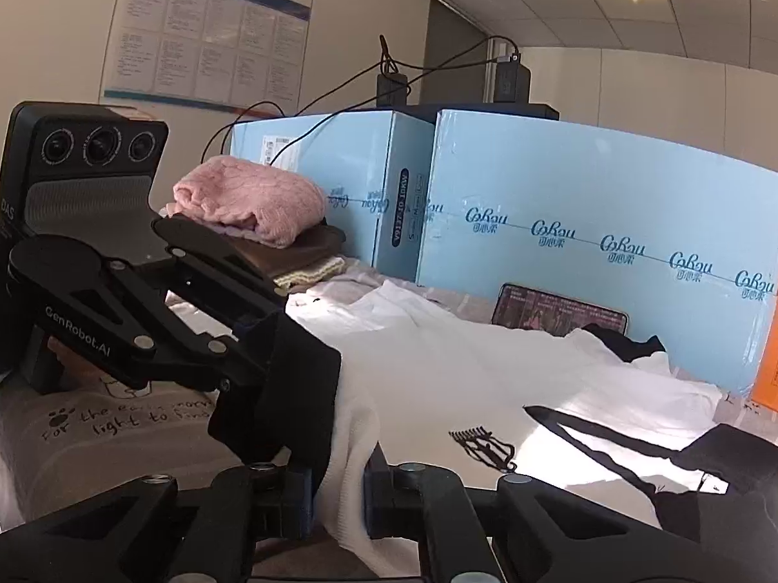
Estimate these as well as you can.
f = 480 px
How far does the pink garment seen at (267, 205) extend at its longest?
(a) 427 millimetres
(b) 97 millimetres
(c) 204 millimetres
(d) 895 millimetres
c
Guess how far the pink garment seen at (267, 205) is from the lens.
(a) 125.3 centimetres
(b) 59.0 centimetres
b
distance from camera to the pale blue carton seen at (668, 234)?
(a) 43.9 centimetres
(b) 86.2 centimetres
a
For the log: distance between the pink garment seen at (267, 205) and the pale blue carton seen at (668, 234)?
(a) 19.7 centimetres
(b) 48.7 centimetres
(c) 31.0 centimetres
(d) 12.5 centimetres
b
